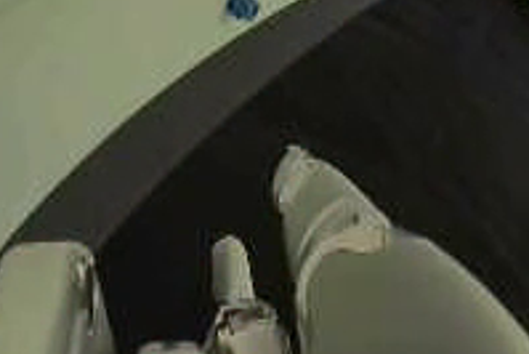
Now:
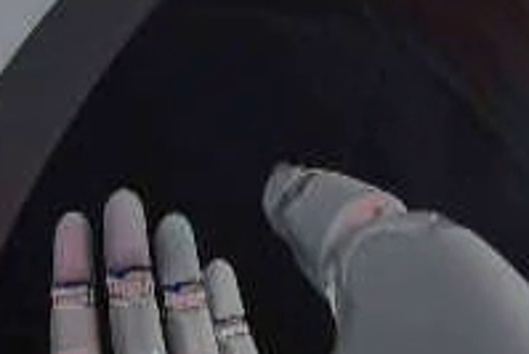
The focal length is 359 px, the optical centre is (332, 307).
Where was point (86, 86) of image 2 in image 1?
[153, 183]
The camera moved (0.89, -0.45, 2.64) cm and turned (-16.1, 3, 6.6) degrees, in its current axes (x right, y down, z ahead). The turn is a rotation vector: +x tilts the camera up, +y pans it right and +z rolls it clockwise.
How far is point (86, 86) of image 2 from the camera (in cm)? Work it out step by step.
In image 1: (153, 183)
Lens distortion: too large to triangulate
Estimated depth ≈ 25.2 cm
